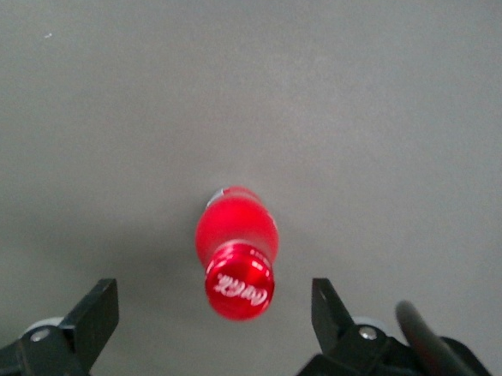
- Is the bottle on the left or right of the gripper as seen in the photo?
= right
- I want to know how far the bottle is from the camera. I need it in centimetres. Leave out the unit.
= 14.3
